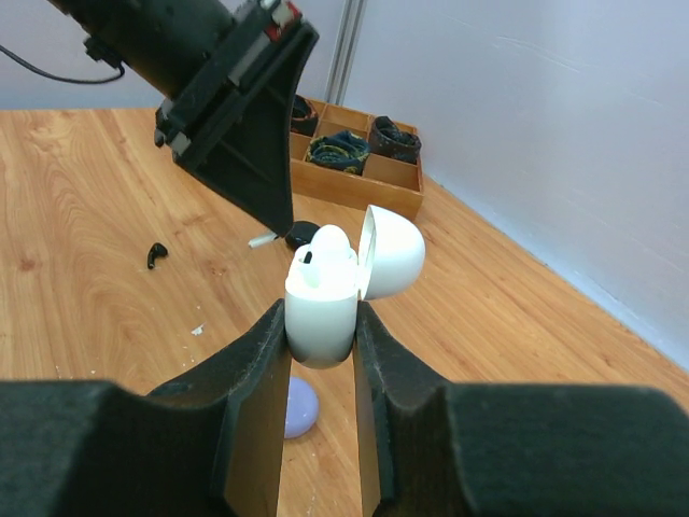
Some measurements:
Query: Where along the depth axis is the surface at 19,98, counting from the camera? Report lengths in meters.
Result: 0.609 m
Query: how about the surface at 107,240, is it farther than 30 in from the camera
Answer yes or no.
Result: No
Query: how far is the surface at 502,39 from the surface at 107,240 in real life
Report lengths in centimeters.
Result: 60.1 cm
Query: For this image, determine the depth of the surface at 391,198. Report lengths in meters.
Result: 0.587 m
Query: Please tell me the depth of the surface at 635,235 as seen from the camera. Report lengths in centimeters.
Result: 53.5 cm
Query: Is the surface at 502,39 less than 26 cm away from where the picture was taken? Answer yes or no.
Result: No
